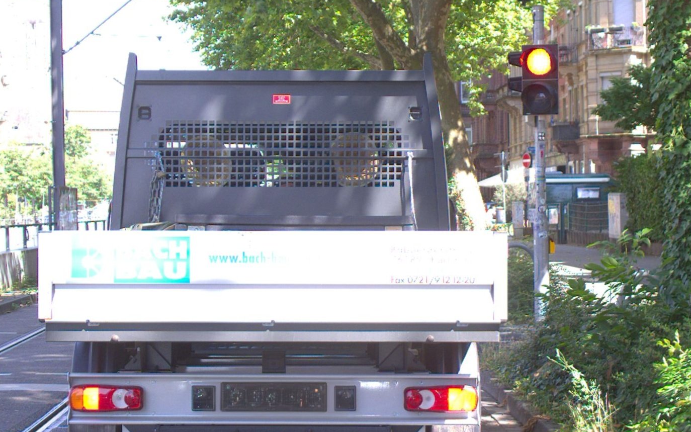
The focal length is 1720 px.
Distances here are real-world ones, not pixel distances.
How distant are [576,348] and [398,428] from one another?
485cm

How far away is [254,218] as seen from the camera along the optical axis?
10.0 m

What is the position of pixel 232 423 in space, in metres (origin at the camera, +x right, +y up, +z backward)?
(-0.53, -0.97, -8.05)

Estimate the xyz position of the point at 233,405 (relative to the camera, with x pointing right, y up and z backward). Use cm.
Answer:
(-52, -88, -801)

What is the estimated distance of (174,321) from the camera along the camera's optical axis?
7587mm

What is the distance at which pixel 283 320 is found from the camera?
7.59 meters

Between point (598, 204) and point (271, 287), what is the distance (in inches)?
1857

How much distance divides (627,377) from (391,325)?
14.1 feet

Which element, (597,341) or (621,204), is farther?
(621,204)

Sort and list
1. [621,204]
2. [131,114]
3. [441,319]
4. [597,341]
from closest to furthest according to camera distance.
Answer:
[441,319] → [131,114] → [597,341] → [621,204]

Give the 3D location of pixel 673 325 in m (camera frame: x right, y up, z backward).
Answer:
(2.09, -0.69, -11.02)

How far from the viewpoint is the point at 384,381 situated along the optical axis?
884 cm

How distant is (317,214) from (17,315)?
596 inches

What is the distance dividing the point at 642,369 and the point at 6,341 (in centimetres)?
1032

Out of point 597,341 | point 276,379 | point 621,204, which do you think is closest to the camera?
point 276,379

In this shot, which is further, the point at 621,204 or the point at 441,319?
the point at 621,204

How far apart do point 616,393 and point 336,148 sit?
275 cm

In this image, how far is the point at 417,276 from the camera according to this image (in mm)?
7584

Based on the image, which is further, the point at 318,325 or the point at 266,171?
the point at 266,171

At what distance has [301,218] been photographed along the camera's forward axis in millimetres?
10032

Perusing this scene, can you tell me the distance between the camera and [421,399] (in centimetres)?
797

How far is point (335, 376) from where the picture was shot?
8871mm

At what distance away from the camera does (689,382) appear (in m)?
8.95
